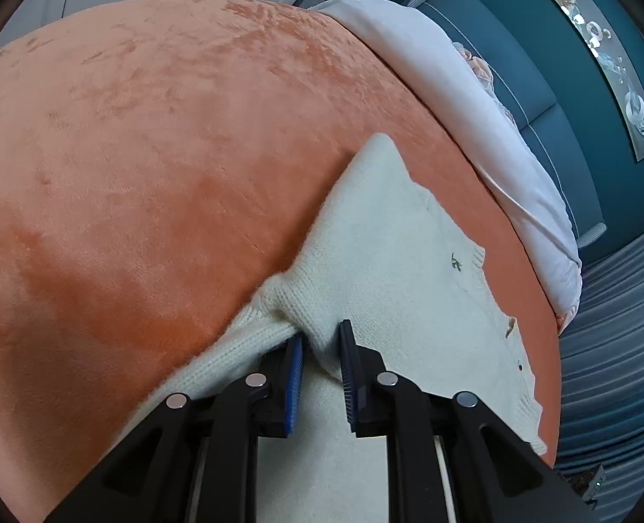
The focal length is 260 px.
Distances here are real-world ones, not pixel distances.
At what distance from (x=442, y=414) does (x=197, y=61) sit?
0.25 metres

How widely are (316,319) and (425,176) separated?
275 millimetres

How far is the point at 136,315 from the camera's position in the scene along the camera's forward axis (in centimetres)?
8.0

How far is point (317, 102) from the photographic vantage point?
21.8 centimetres

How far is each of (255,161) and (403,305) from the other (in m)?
0.13

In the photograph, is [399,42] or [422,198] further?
[399,42]

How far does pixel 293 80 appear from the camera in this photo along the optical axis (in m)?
0.21

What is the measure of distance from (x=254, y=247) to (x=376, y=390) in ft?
0.28

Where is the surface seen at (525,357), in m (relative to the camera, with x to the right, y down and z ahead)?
(0.336, 0.158, 0.319)

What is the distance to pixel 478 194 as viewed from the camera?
0.49m

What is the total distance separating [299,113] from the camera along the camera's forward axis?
0.19 m

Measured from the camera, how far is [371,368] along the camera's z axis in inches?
3.45

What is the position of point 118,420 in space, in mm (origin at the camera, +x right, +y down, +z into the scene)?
(-74, 58, 61)

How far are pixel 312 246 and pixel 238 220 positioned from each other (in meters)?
0.04

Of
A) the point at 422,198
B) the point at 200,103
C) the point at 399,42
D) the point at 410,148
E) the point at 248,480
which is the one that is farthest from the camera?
the point at 399,42

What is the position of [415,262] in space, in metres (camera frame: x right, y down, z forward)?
(0.072, 0.000, 0.194)

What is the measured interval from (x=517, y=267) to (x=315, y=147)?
60.0 cm

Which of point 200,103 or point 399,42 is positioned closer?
point 200,103

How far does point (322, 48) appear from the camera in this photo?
0.30m

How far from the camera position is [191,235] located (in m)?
0.11

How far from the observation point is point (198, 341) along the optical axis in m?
0.09

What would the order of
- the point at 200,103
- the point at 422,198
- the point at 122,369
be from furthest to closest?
the point at 422,198 → the point at 200,103 → the point at 122,369

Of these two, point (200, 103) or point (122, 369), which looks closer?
point (122, 369)
